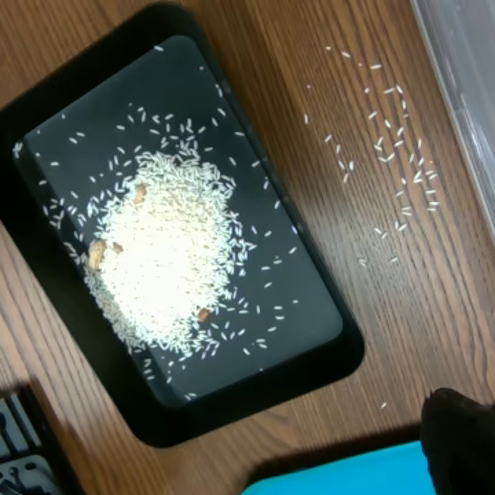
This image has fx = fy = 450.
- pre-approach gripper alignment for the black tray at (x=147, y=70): Left: 1.8 in and up: 1.8 in
